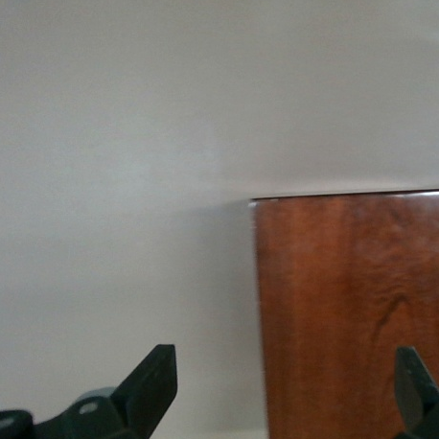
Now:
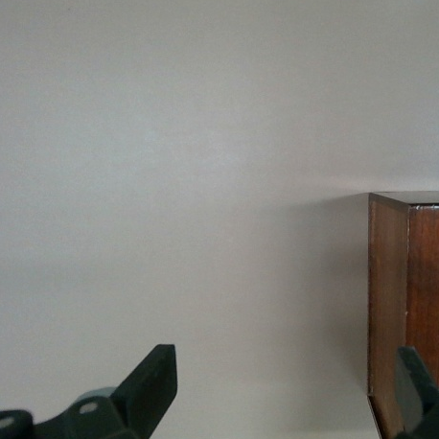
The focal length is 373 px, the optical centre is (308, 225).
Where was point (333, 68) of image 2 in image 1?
[227, 78]
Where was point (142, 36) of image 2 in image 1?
[47, 56]
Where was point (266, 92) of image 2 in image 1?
[166, 103]
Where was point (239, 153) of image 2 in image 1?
[143, 162]
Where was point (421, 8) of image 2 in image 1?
[307, 19]
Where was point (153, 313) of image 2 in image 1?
[69, 318]
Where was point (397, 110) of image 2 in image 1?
[291, 115]
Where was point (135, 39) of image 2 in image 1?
[40, 58]
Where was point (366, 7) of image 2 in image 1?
[255, 20]
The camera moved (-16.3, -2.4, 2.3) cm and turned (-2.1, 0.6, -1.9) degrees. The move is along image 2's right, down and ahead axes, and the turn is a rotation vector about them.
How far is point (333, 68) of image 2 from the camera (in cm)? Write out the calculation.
Match in image 1: (227, 78)
Lens distortion: small
Without the rotation = (227, 78) rotated by (2.1, -0.6, 1.9) degrees = (227, 59)
Disparity in x = 227 - 333 = -106 px
Pixels from centre = 227 - 308 = -81 px
Depth = (focal length * move right - pixels from centre * move ahead) / disparity = (373 * (-16.3) - (-81) * 2.3) / (-106) = (-6079.9 - (-186.3)) / (-106) = -5893.6 / (-106) = 55.6 cm
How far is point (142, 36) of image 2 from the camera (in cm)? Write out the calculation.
Match in image 1: (47, 56)
Lens distortion: small
Without the rotation = (47, 56) rotated by (2.1, -0.6, 1.9) degrees = (42, 29)
Disparity in x = 42 - 142 = -100 px
Pixels from centre = 42 - 308 = -266 px
Depth = (focal length * move right - pixels from centre * move ahead) / disparity = (373 * (-16.3) - (-266) * 2.3) / (-100) = (-6079.9 - (-611.8)) / (-100) = -5468.1 / (-100) = 54.7 cm
